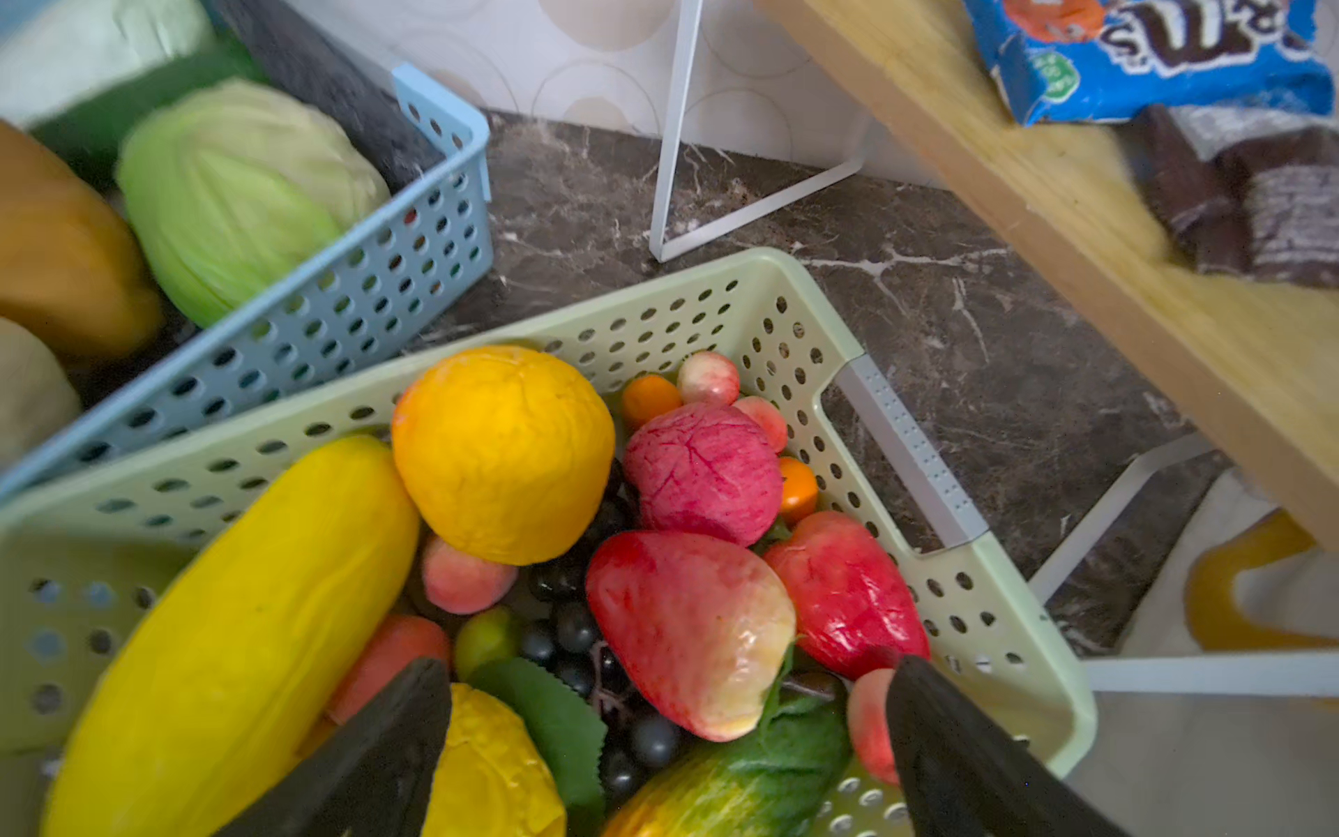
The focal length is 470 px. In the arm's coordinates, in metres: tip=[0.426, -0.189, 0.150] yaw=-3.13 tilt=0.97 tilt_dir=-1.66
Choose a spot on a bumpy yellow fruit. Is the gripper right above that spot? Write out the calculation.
Bumpy yellow fruit: pixel (499, 425)
Where the gripper would land: (620, 690)
Gap right in the image ≈ -0.044 m
Gap up in the image ≈ 0.064 m
Image right, in the arm's axes = (cos(yaw), sin(yaw)) = (cos(-3.13), sin(-3.13)) = (-1.000, -0.012)
Image up, in the arm's axes = (-sin(yaw), cos(yaw)) = (0.012, -1.000)
Move = gap right × image right + gap up × image up = -0.044 × (-1.000, -0.012) + 0.064 × (0.012, -1.000) = (0.045, -0.063) m
Target = tip + move = (0.426, -0.189) + (0.045, -0.063) = (0.471, -0.252) m
Distance to move = √(0.045² + (-0.063)²) = 0.077 m
Lined up (within 0.02 m)? 0.077 ≥ 0.02, so no
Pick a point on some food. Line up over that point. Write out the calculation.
Food: pixel (216, 687)
Where the gripper would land: (620, 690)
Gap right in the image ≈ -0.109 m
Gap up in the image ≈ 0.001 m
Image right, in the arm's axes = (cos(yaw), sin(yaw)) = (cos(-3.13), sin(-3.13)) = (-1.000, -0.012)
Image up, in the arm's axes = (-sin(yaw), cos(yaw)) = (0.012, -1.000)
Move = gap right × image right + gap up × image up = -0.109 × (-1.000, -0.012) + 0.001 × (0.012, -1.000) = (0.109, 0.000) m
Target = tip + move = (0.426, -0.189) + (0.109, 0.000) = (0.535, -0.189) m
Distance to move = √(0.109² + 0.000²) = 0.109 m
Lined up before the move (within 0.02 m)? 0.109 ≥ 0.02, so no
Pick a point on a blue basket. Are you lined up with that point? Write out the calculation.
Blue basket: pixel (341, 315)
Where the gripper would land: (620, 690)
Gap right in the image ≈ -0.130 m
Gap up in the image ≈ 0.137 m
Image right, in the arm's axes = (cos(yaw), sin(yaw)) = (cos(-3.13), sin(-3.13)) = (-1.000, -0.012)
Image up, in the arm's axes = (-sin(yaw), cos(yaw)) = (0.012, -1.000)
Move = gap right × image right + gap up × image up = -0.130 × (-1.000, -0.012) + 0.137 × (0.012, -1.000) = (0.132, -0.135) m
Target = tip + move = (0.426, -0.189) + (0.132, -0.135) = (0.558, -0.324) m
Distance to move = √(0.132² + (-0.135)²) = 0.189 m
Lined up (within 0.02 m)? 0.189 ≥ 0.02, so no
